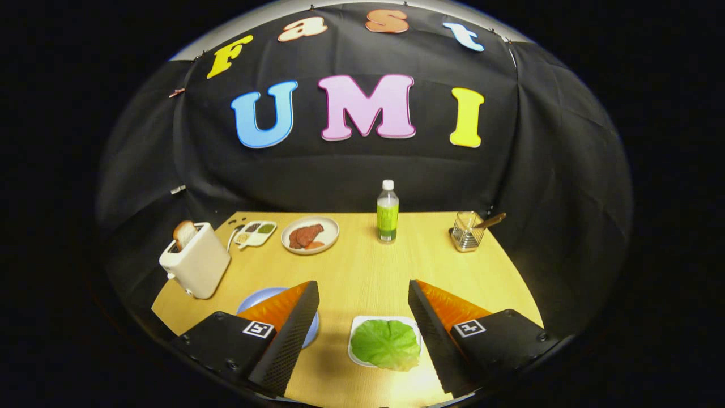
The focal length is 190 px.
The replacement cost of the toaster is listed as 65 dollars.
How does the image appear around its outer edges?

The outer edges are black, as the wide-angle view is confined to a rounded area.

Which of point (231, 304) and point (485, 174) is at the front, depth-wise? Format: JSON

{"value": "point (231, 304)"}

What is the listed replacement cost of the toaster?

65 dollars.

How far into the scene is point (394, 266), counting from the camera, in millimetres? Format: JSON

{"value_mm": 470}

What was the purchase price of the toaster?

The photo cannot show that.

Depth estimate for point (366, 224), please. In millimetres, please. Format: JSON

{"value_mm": 671}

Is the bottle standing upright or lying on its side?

It is standing upright.

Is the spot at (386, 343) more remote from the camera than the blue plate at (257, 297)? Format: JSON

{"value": false}

